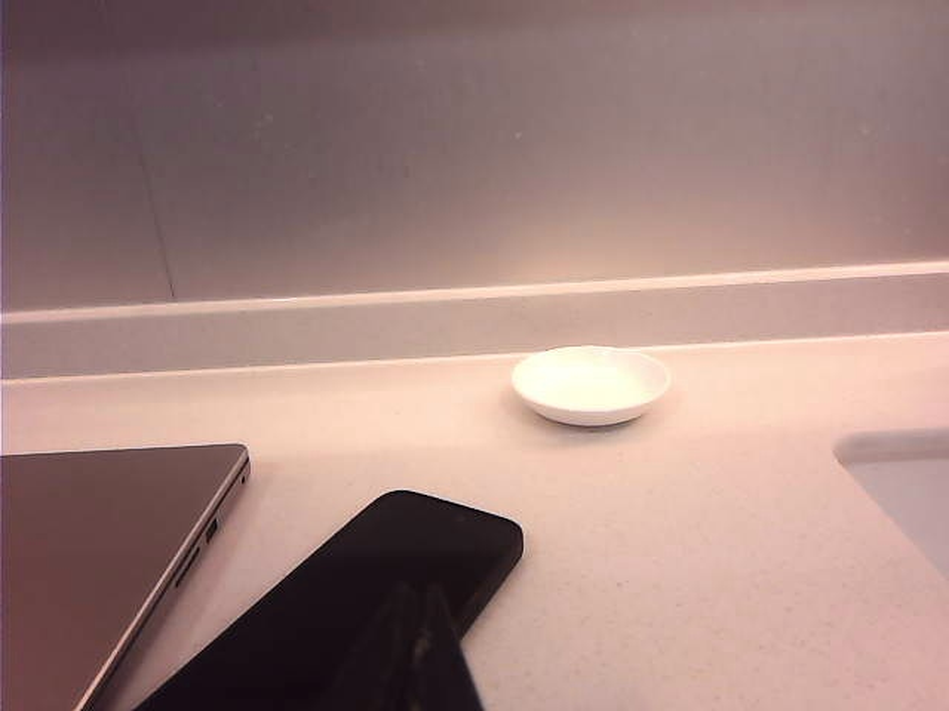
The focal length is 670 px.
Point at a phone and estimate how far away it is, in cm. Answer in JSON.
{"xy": [278, 658], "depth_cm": 24.7}
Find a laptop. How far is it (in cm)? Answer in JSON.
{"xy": [107, 532], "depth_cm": 30.7}
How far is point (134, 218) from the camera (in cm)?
50.9
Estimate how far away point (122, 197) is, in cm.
50.3
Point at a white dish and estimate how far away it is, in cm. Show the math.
Location: (590, 385)
Edge pixels: (513, 385), (668, 385)
Size in pixels = 668 - 513 = 155 px
Actual size: about 9.8 cm
Depth = focal length * actual size / size in pixels = 670 * 9.8 / 155 = 42.4 cm
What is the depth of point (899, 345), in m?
0.515
